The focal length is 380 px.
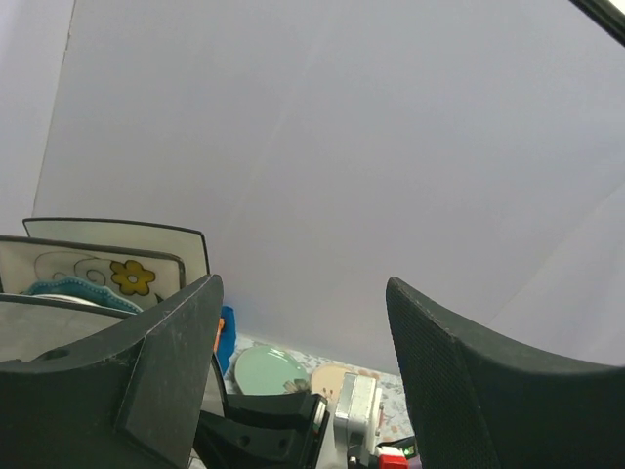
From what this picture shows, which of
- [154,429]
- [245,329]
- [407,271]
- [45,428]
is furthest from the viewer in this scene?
[245,329]

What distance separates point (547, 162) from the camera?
0.883m

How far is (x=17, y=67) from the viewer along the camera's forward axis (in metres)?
0.510

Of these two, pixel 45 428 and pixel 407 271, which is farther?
pixel 407 271

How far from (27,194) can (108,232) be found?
1.346 ft

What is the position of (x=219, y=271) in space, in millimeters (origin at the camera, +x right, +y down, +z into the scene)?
(-206, 79, 925)

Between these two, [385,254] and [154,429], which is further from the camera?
[385,254]

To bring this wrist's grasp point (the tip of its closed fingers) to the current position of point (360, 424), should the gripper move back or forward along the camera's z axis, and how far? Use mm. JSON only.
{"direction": "forward", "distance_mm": 97}

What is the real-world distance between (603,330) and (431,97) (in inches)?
25.89

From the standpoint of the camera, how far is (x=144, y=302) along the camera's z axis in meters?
0.407

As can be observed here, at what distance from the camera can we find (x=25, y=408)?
5.1 centimetres

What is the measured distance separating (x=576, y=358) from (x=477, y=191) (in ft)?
1.498

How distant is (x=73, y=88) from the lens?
2.217 feet

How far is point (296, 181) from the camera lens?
2.704 ft

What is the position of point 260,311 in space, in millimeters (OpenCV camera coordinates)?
(-114, 187, 985)

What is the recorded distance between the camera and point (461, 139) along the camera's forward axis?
82.5 cm

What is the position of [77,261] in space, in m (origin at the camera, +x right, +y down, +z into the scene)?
(-0.236, 0.024, 0.395)

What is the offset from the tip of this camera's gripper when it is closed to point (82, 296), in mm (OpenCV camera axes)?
(-220, 40, 229)

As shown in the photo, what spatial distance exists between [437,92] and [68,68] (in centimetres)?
68.6

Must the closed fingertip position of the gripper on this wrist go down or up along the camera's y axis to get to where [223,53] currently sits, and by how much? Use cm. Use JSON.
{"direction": "up", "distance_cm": 35.1}

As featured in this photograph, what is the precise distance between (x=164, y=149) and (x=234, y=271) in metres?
0.321

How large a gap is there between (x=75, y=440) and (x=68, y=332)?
0.208 meters

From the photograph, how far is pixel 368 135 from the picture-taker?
0.794m

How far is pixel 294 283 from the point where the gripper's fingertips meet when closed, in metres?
0.815

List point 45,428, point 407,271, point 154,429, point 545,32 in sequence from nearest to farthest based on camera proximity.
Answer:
point 45,428, point 154,429, point 545,32, point 407,271

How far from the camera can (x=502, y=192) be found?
0.906 metres

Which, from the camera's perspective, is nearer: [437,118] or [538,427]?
[538,427]
